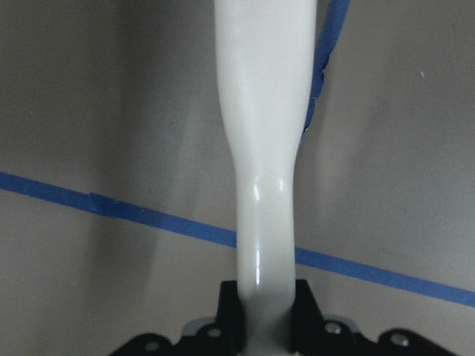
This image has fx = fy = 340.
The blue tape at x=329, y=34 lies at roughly 17.9 centimetres from the camera.
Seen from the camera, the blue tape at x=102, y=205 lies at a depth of 19.6 centimetres.
